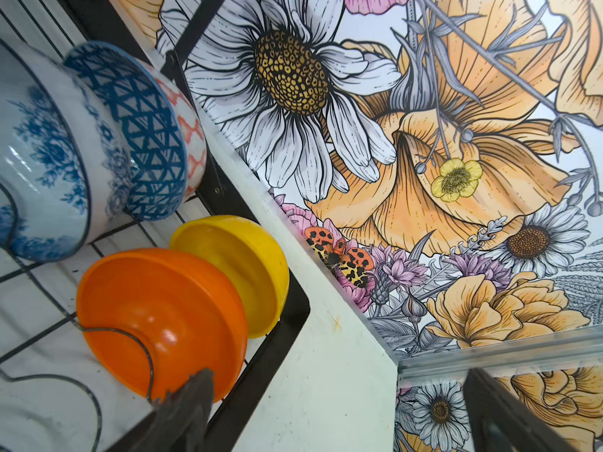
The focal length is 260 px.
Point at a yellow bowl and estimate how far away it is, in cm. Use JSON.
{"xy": [244, 238], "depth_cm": 19.5}
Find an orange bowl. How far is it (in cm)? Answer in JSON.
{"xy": [155, 292], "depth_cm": 18.2}
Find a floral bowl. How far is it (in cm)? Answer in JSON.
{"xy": [54, 153], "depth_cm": 12.0}
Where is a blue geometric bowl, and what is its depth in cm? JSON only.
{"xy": [115, 80], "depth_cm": 18.4}
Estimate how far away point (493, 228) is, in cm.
37.5
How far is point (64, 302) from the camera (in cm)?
17.5
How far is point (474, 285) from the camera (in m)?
0.436
